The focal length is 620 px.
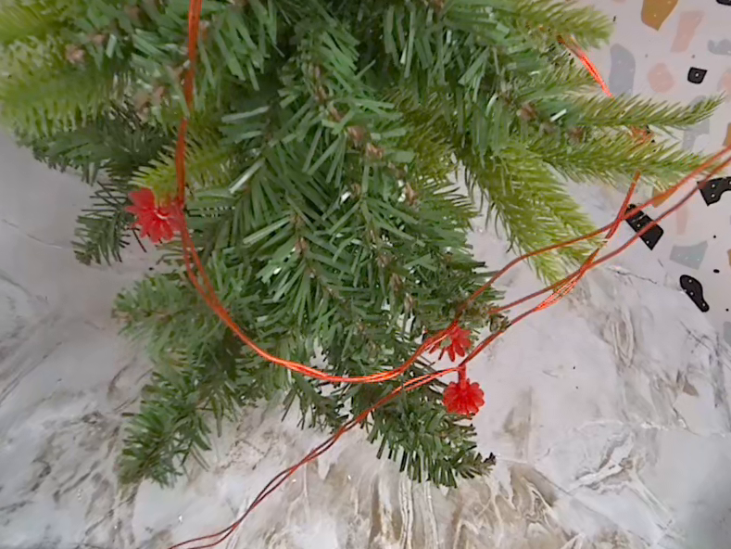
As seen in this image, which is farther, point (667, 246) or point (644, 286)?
point (667, 246)

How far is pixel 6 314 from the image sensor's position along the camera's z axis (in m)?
0.404

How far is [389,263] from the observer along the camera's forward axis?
234 mm

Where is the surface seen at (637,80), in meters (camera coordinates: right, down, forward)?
(0.324, -0.212, 0.756)

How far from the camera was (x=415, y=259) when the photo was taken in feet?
0.762

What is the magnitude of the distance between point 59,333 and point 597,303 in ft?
1.600

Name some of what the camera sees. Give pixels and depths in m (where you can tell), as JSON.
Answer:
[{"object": "tree", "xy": [325, 95], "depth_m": 0.198}, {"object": "string lights", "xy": [266, 355]}]

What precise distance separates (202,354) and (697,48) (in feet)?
2.250

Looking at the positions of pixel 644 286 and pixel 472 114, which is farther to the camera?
pixel 644 286

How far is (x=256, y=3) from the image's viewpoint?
19.3 cm

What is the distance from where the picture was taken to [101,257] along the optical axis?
32.6 cm

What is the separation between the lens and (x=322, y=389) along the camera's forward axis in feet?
0.912

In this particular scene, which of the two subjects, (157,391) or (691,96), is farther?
(691,96)

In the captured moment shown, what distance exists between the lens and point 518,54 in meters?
0.202

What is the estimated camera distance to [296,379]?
26.9cm

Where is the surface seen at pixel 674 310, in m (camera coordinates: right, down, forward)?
(0.340, 0.040, 0.675)

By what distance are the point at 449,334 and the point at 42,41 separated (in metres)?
0.158

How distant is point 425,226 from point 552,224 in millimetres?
52
